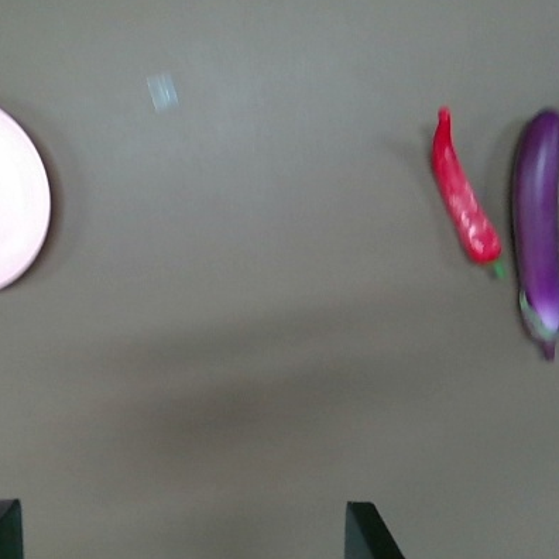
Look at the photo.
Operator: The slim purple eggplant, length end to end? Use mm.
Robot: 227
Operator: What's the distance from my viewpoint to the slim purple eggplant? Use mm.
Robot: 506
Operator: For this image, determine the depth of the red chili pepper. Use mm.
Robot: 536
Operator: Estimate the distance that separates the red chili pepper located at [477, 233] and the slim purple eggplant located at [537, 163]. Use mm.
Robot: 81
